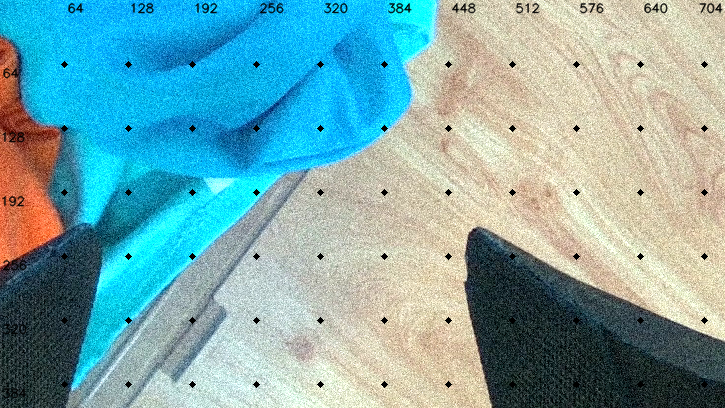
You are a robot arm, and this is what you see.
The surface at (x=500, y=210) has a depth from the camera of forty centimetres.
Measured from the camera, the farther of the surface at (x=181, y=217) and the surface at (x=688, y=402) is the surface at (x=181, y=217).
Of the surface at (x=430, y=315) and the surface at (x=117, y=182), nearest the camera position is the surface at (x=117, y=182).
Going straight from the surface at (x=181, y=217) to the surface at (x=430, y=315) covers nineteen centimetres.
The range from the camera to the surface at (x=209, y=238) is twenty-four centimetres.
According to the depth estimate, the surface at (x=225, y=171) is twenty-two centimetres from the camera.
